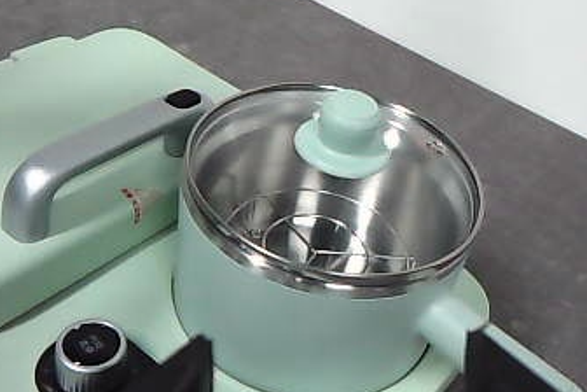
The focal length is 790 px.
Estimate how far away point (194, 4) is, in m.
0.831
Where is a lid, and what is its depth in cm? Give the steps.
Position in the image: (313, 216)
Edge pixels: (187, 169), (480, 207)
Span in the image = √((480 − 187)² + (207 − 169)²) = 295 px
Physical span ≈ 15.3 cm
Distance = focal length × physical span / span in the image = 790 × 15.3 / 295 = 41.0 cm
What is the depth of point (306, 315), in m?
0.363
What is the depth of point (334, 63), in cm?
79.0
